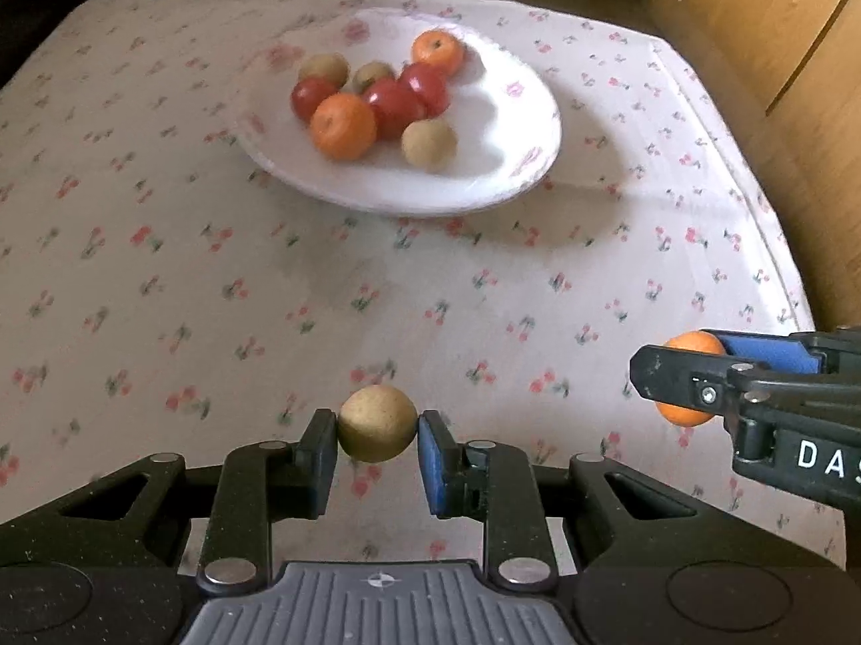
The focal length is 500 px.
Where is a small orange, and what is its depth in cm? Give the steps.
Position in the image: (342, 124)
Edges: (320, 151), (366, 102)
Size in pixels = √((366 - 320)² + (151 - 102)²) = 67 px
Physical size ≈ 3.4 cm
Depth = focal length × physical size / size in pixels = 500 × 3.4 / 67 = 25.4 cm
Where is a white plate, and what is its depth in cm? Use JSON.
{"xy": [502, 112], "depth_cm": 28.6}
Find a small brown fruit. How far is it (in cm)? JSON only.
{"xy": [368, 73], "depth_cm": 26.6}
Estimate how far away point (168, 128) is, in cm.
26.8
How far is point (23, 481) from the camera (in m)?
0.17
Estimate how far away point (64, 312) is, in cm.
20.6
